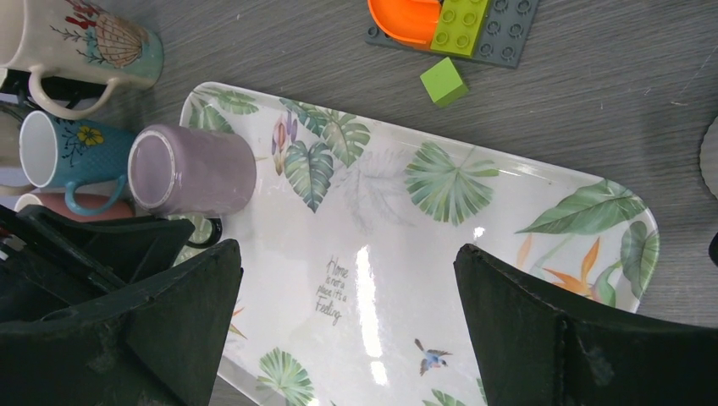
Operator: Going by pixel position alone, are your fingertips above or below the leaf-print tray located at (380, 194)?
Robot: below
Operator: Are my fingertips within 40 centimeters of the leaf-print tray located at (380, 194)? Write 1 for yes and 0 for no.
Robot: 1
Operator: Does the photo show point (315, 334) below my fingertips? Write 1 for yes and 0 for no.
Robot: 1
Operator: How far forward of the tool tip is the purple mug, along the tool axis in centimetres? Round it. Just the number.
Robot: 16
